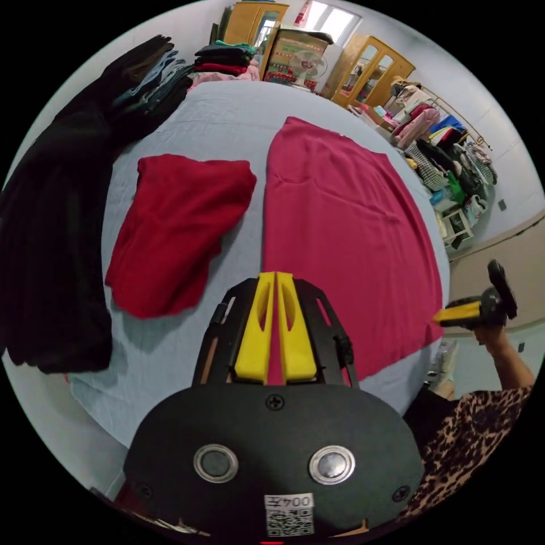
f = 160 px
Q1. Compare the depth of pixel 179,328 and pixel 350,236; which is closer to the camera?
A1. Pixel 179,328

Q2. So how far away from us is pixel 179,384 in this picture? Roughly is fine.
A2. 14 cm

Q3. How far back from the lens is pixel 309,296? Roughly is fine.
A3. 10 cm

